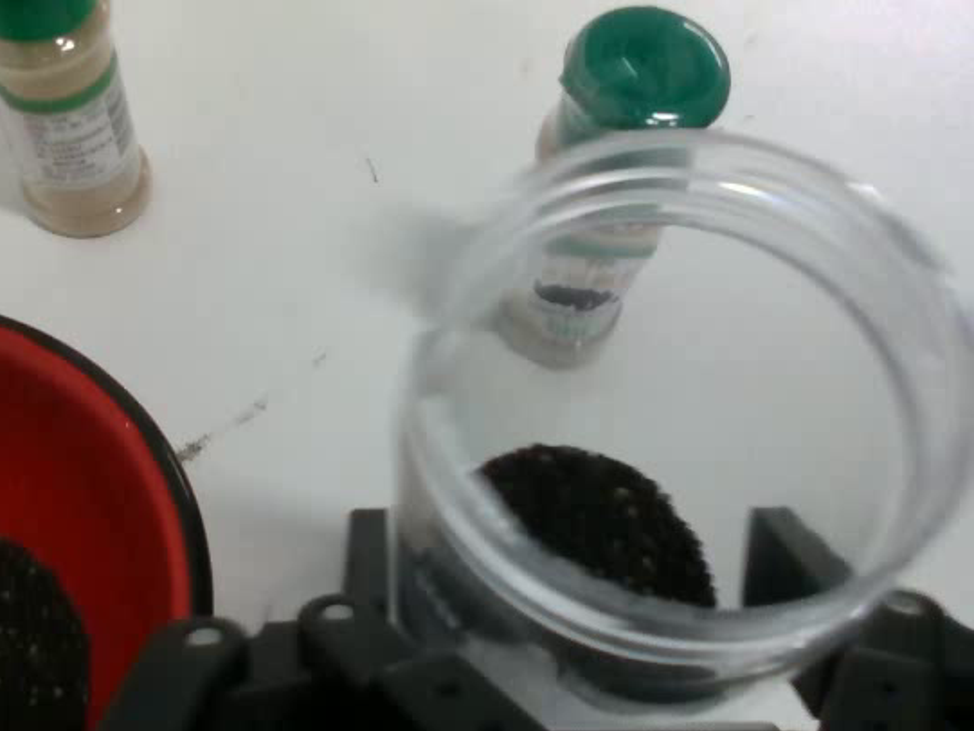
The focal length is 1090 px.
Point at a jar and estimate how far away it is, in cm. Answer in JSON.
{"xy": [44, 53], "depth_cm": 26.9}
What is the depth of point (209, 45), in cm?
37.2
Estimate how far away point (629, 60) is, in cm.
23.9
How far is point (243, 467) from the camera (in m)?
0.31
